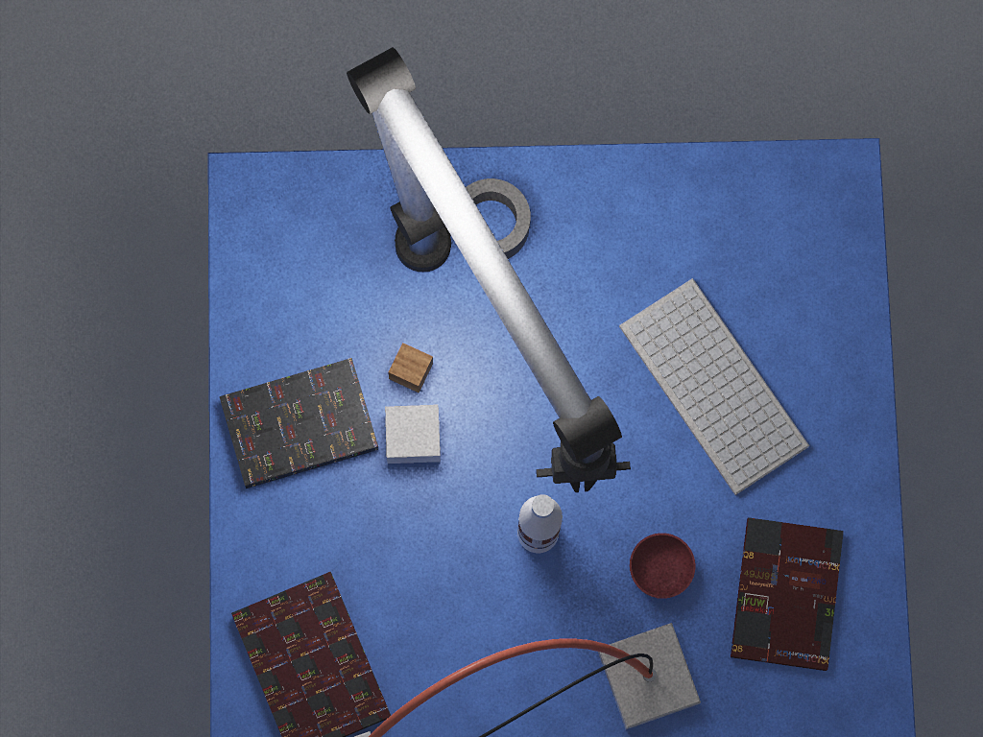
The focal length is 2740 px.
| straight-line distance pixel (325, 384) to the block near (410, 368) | 0.4ft |
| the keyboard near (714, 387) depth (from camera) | 13.1ft |
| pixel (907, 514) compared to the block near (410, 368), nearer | the block near (410, 368) |
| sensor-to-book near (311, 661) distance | 12.8ft |
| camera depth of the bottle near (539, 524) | 12.4ft |
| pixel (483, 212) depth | 13.3ft |
